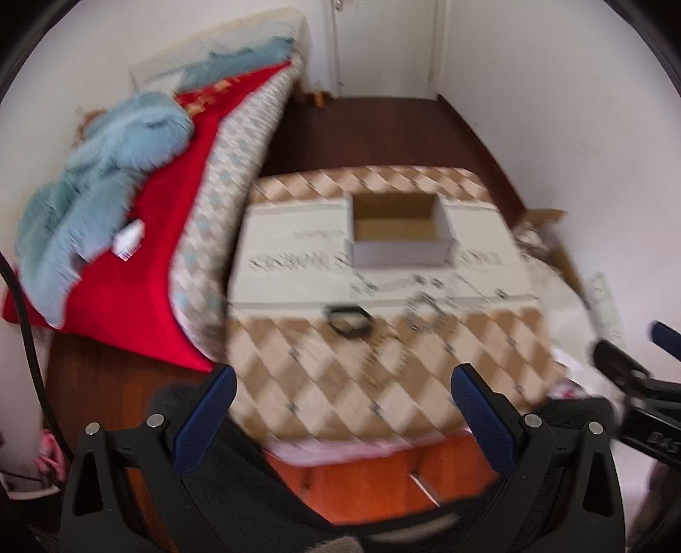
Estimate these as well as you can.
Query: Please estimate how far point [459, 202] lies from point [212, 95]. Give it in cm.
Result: 140.8 centimetres
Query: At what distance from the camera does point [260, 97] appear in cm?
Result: 88.6 centimetres
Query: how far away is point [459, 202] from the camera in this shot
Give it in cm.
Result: 53.1 centimetres
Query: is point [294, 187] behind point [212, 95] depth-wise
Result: no
